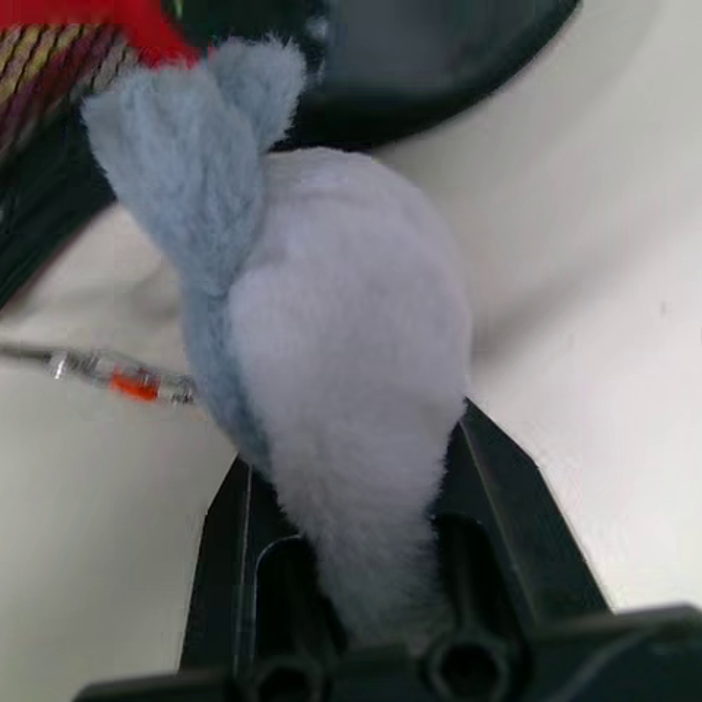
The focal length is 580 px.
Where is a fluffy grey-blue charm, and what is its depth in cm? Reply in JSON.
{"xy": [331, 367], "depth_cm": 6.0}
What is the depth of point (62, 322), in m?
0.157
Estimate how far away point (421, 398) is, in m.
0.065
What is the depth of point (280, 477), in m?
0.062
